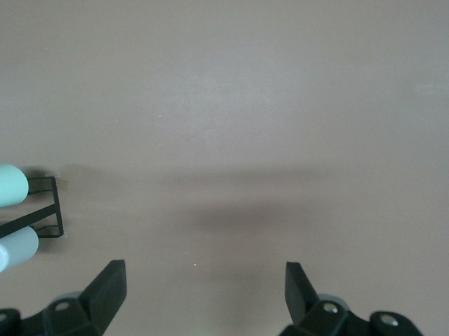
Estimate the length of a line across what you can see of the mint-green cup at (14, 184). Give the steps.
Physical size: about 6.8 cm
Edge pixels: (14, 166), (14, 204)
Apparent size = 204 - 166 = 38 px
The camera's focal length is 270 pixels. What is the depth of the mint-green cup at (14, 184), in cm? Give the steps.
Depth = focal length * physical size / apparent size = 270 * 6.8 / 38 = 48.3 cm
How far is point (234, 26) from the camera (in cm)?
52.3
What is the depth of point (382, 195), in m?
0.572
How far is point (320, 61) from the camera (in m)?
0.532
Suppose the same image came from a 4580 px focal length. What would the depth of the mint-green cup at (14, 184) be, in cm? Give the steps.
Depth = focal length * physical size / apparent size = 4580 * 6.8 / 38 = 819.6 cm
